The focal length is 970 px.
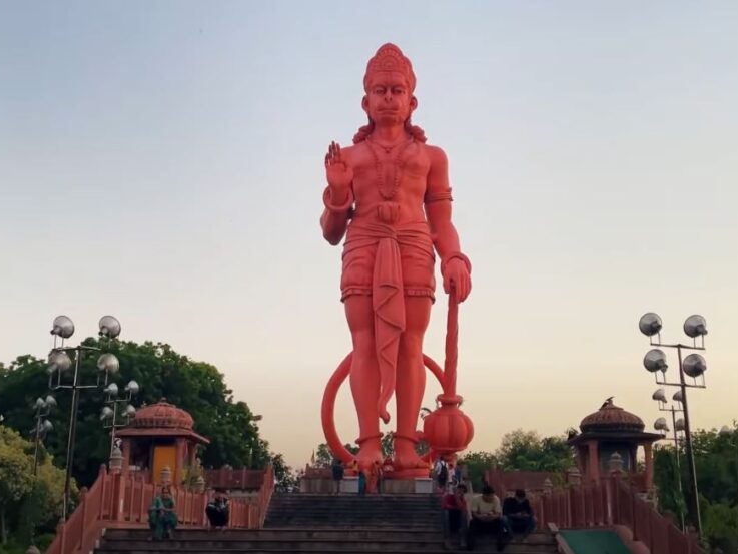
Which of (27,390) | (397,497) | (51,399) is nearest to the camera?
(397,497)

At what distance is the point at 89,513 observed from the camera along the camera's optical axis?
38.1ft

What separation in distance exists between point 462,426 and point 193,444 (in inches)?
525

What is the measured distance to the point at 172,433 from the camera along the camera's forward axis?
2797cm

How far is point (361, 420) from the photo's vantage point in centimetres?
1895

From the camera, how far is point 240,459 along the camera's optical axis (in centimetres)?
4039

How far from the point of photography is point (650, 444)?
89.1 feet

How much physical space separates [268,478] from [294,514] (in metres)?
1.07

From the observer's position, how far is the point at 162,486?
13.9 m

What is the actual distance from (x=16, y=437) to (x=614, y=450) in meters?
17.3

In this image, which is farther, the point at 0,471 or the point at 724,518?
the point at 0,471

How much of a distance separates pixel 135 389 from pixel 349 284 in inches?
299

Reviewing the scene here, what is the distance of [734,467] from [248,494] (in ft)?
38.0

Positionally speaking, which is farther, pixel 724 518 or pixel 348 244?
pixel 348 244

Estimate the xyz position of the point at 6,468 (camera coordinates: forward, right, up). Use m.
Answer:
(26.09, -9.76, -5.15)

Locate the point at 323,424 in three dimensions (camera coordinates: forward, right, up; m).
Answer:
(19.96, -0.93, -3.02)

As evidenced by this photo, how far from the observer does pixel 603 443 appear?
2706 centimetres

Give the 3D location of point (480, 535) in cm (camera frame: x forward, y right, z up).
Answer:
(1160, 132, -308)

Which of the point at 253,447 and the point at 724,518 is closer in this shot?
the point at 724,518

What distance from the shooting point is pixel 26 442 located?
29052 mm

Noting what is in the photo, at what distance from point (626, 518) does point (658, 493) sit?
35.8 feet

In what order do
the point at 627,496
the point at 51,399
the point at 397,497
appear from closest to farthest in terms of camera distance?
the point at 627,496 → the point at 397,497 → the point at 51,399

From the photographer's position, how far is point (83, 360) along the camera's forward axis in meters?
37.1
